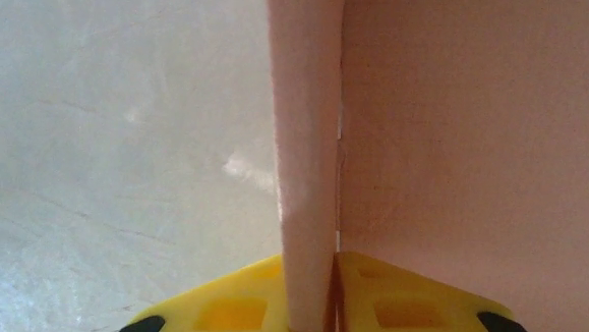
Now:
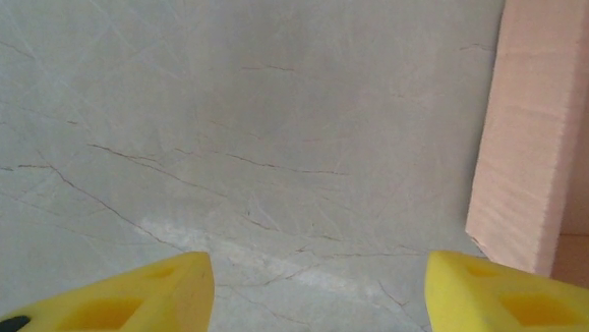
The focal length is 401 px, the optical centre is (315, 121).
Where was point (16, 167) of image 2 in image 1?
out of view
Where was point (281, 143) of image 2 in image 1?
[91, 193]
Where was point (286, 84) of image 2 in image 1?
[88, 127]
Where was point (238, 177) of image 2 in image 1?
[49, 220]
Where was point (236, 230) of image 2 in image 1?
[55, 272]
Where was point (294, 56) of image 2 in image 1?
[94, 95]
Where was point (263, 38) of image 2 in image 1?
[55, 67]
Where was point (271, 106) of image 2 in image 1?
[74, 150]
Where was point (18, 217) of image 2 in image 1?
out of view
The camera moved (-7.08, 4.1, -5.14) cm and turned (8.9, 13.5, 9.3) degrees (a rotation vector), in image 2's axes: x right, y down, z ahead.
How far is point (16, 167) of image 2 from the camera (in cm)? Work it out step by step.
In image 1: out of view, so can't triangulate
Depth by eye ≈ 13.3 cm
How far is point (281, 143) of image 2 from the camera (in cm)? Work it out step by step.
In image 1: (91, 193)
Lens distortion: small
With the camera's turn undone = (91, 193) rotated by (-8.9, -13.5, -9.3) degrees = (-47, 334)
Shift in x = -47 - 281 = -328 px
Pixels from centre = -47 - 315 = -362 px
Depth = (focal length * move right - pixels from centre * move ahead) / shift = (401 * (-7.08) - (-362) * (-5.14)) / (-328) = (-2839.08 - 1860.68) / (-328) = -4699.76 / (-328) = 14.3 cm
